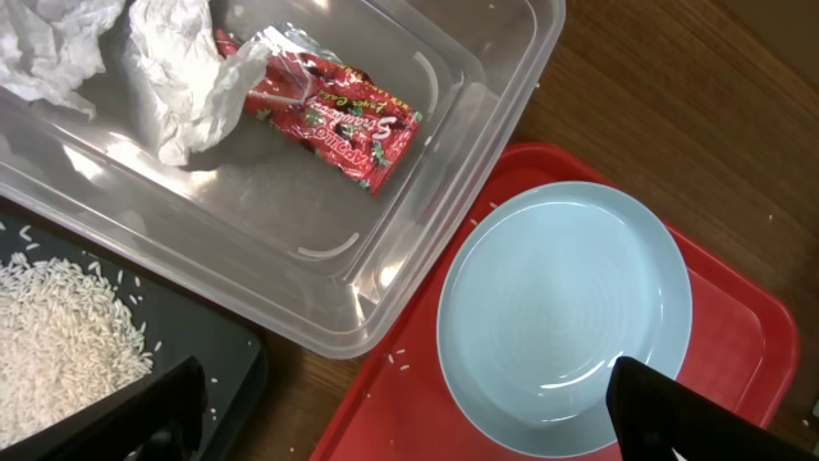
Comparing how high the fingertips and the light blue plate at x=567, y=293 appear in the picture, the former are lower.
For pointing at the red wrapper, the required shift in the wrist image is up.
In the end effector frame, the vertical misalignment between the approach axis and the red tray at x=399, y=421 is 164 mm down.
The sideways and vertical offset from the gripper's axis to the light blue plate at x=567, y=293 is 111 mm right and 96 mm down.
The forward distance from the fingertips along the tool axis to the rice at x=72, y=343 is 114 mm.
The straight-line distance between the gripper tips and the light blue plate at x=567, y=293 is 228 mm.
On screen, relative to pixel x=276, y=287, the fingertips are lower.
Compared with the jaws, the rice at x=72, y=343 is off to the left.
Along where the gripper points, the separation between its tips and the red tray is 122 mm.
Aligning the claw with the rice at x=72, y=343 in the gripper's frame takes 196 mm left and 91 mm down.
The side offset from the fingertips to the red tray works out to 7 mm left.
